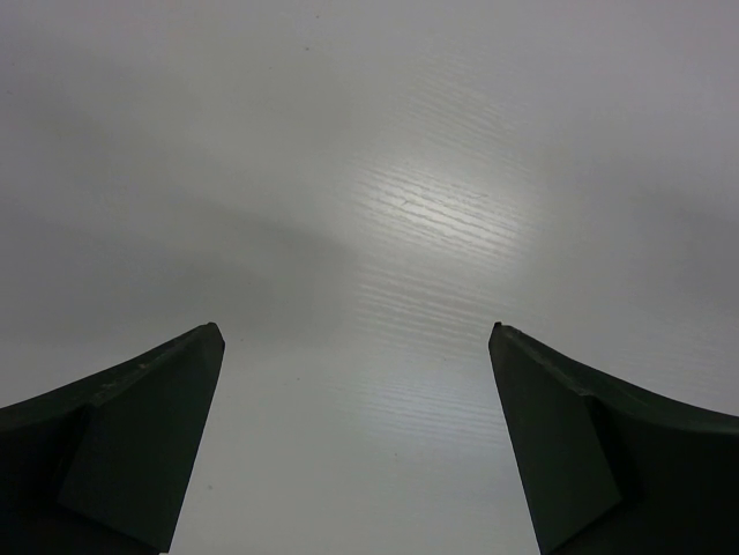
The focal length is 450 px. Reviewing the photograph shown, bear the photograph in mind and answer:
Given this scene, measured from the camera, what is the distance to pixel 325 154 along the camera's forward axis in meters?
0.24

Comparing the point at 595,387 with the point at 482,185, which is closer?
the point at 595,387

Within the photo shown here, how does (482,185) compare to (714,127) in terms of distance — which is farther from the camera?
(714,127)

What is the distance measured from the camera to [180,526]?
275 mm

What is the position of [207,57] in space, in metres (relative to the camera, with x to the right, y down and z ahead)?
(-0.083, -0.109, 0.222)

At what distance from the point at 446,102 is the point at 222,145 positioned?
0.12 metres

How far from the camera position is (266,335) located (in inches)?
10.21

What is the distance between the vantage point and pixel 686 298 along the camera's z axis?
313 millimetres

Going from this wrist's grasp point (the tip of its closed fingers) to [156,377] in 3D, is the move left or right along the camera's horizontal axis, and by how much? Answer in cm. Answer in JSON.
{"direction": "left", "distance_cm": 4.4}

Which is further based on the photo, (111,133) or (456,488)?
(456,488)

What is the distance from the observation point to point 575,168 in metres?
0.27

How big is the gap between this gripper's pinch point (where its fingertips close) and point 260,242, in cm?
11.9

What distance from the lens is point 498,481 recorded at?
1.034 feet

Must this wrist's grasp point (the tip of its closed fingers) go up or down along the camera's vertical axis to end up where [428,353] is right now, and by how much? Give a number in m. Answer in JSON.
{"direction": "down", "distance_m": 0.028}

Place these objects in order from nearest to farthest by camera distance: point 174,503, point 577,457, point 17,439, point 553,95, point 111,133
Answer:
point 17,439
point 577,457
point 174,503
point 111,133
point 553,95

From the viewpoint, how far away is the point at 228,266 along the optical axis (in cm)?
24.7

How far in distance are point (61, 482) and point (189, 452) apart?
0.05 metres

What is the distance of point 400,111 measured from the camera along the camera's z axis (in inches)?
9.71

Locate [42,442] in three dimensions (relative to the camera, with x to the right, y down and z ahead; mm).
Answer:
(-52, 26, 70)

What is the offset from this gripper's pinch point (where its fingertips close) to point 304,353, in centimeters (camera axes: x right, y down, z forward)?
(-3.4, 2.6, 11.7)

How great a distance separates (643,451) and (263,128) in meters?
0.22

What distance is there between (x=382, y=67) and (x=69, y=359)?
229mm

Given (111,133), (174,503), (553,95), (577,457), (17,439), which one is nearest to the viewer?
(17,439)

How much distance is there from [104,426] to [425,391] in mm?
224

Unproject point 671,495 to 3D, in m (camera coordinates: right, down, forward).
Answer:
(0.041, 0.030, 0.062)

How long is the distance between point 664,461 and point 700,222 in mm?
304

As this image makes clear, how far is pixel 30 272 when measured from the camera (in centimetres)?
22.8
